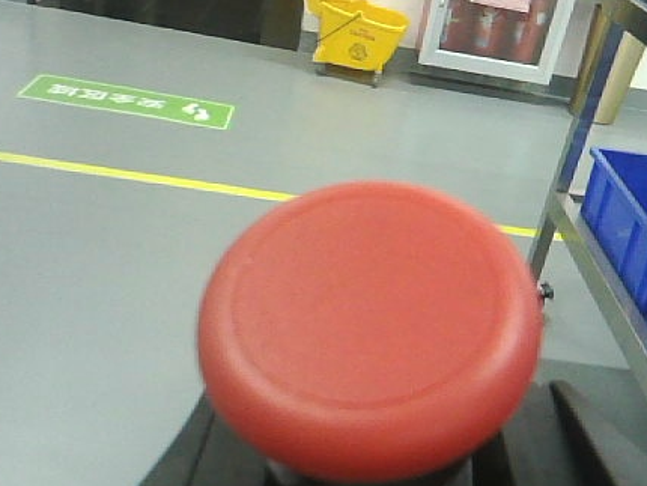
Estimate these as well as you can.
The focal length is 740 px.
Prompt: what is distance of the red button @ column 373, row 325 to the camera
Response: 8cm.

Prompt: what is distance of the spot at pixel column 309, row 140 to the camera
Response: 292cm.

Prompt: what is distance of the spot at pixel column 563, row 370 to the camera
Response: 185cm.

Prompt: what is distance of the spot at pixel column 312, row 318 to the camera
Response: 8cm.

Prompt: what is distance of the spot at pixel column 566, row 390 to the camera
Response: 11cm.

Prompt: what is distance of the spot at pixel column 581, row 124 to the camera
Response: 172cm.

